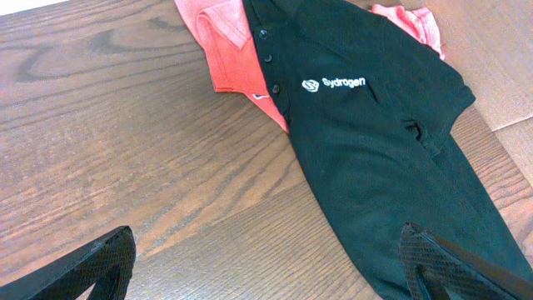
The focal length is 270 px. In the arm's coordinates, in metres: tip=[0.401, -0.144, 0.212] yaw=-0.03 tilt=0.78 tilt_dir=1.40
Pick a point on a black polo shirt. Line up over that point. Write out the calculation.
Black polo shirt: pixel (371, 97)
Spot straight below the gripper: (236, 246)
Offset right in the image ≈ 0.168 m
Offset up in the image ≈ 0.186 m
Image right, in the arm's axes = (cos(yaw), sin(yaw)) = (cos(-0.03), sin(-0.03)) = (1.000, -0.030)
Image up, in the arm's axes = (-sin(yaw), cos(yaw)) = (0.030, 1.000)
Move = offset right × image right + offset up × image up = 0.168 × (1.000, -0.030) + 0.186 × (0.030, 1.000) = (0.174, 0.181) m
Goal = tip + move = (0.401, -0.144) + (0.174, 0.181) = (0.575, 0.037) m
Distance to move = √(0.174² + 0.181²) = 0.251 m
Already lined up (within 0.02 m)? 0.251 ≥ 0.02, so no
